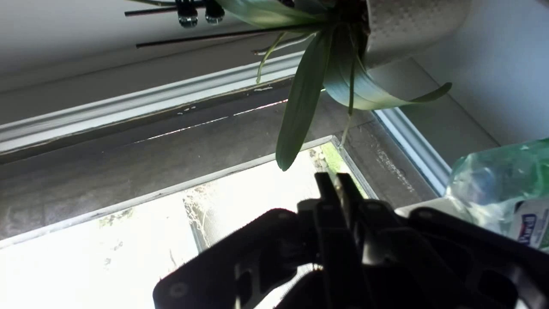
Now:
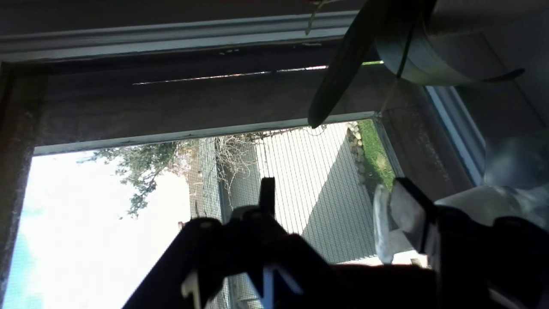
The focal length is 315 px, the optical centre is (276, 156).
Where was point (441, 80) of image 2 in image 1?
[385, 105]
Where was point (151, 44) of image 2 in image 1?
[107, 117]
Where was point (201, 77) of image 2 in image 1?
[164, 139]
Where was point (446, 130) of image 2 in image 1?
[400, 145]
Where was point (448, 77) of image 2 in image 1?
[391, 102]
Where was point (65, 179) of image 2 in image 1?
[39, 273]
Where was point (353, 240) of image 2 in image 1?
hidden
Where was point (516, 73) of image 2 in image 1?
[446, 87]
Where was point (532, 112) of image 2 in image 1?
[467, 116]
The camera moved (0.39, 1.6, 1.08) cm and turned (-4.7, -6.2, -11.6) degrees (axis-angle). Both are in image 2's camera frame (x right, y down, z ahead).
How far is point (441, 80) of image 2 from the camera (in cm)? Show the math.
Match in image 1: (385, 105)
Lens distortion: small
Corrected for the turn = (385, 105) rotated by (4.7, 6.2, 11.6) degrees = (438, 103)
Shift in y = 103 - 80 = 23 px
Pixels from centre = 103 - 156 = -53 px
Depth = (focal length * move down - pixels from centre * move ahead) / shift = (315 * 1.6 - (-53) * 1.08) / 23 = (504 - (-57.24)) / 23 = 561.24 / 23 = 24.4 cm
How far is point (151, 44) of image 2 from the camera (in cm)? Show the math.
Match in image 1: (107, 117)
Lens distortion: small
Corrected for the turn = (107, 117) rotated by (4.7, 6.2, 11.6) degrees = (159, 64)
Shift in y = 64 - 44 = 20 px
Pixels from centre = 64 - 156 = -92 px
Depth = (focal length * move down - pixels from centre * move ahead) / shift = (315 * 1.6 - (-92) * 1.08) / 20 = (504 - (-99.36)) / 20 = 603.36 / 20 = 30.2 cm
